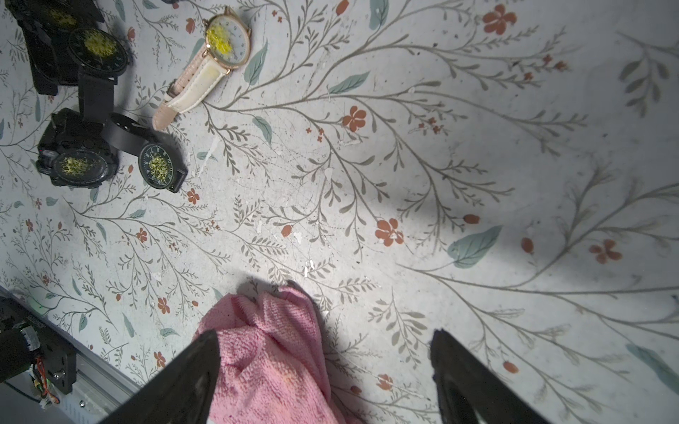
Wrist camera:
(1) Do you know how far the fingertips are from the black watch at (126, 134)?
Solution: About 0.243 m from the black watch at (126, 134).
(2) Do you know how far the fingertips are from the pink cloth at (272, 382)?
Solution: About 0.100 m from the pink cloth at (272, 382).
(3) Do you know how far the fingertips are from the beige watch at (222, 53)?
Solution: About 0.193 m from the beige watch at (222, 53).
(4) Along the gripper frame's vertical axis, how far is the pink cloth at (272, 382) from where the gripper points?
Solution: It's 0.086 m down.
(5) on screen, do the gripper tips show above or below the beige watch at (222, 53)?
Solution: The gripper tips appear below the beige watch at (222, 53) in the image.
